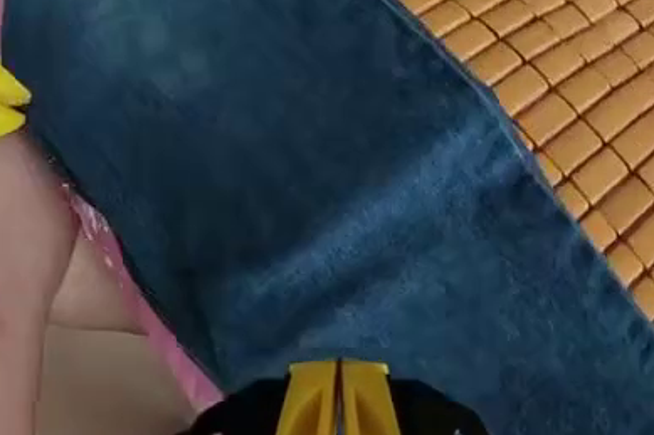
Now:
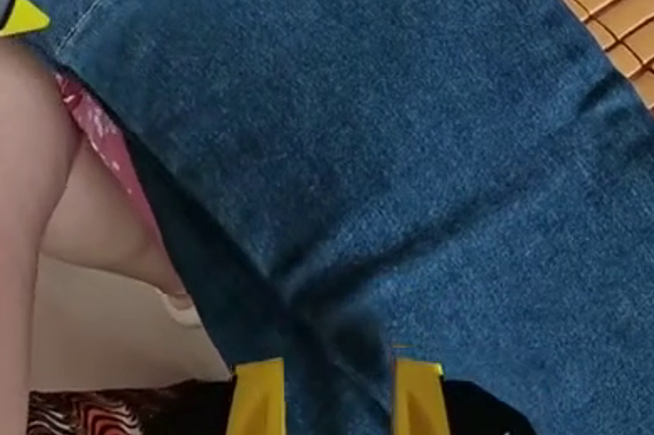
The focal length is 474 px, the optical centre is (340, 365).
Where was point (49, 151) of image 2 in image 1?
[49, 238]
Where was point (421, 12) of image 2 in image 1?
[401, 130]
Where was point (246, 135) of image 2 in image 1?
[227, 261]
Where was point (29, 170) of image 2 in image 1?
[30, 262]
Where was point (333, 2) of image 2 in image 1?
[315, 118]
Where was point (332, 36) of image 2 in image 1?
[311, 156]
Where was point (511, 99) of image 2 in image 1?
[487, 225]
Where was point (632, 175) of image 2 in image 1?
[606, 302]
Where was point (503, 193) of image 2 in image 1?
[472, 326]
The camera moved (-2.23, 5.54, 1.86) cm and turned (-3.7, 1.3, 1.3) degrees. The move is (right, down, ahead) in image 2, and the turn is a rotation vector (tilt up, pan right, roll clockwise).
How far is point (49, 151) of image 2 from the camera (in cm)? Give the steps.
Same point in image 1: (49, 238)
Lens distortion: too large to triangulate
Estimated depth ~ 34.7 cm
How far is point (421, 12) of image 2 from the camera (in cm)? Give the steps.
Same point in image 1: (401, 130)
Lens distortion: too large to triangulate
Estimated depth ~ 24.6 cm
